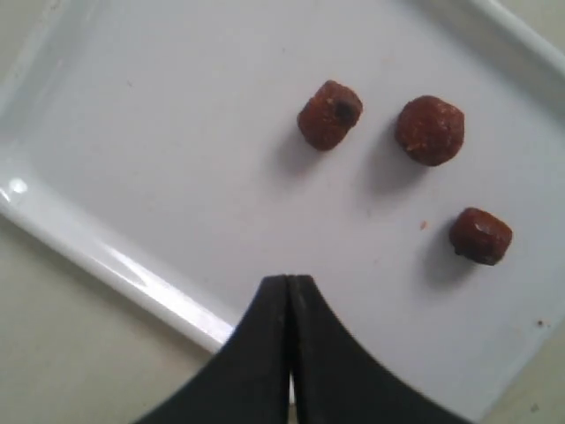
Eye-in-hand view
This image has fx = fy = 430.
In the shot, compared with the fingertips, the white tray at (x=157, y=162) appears higher.
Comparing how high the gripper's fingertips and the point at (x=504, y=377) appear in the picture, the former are higher.
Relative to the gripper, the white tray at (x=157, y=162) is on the left.
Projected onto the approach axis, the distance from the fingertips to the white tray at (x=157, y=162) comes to 8.7 cm.
